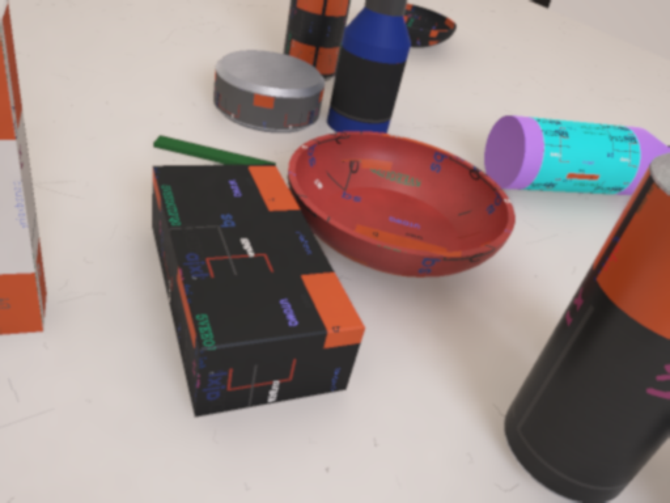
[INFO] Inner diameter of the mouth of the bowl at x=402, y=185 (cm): 12.6 centimetres
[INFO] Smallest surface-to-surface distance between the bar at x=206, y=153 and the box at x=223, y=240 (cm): 5.5 centimetres
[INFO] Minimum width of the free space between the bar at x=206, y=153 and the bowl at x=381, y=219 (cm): 3.2 centimetres
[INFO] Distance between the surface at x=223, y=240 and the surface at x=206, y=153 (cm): 14.7 centimetres
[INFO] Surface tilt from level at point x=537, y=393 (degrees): 90°
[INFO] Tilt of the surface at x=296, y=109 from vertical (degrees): 0°
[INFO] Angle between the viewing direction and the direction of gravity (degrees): 54°
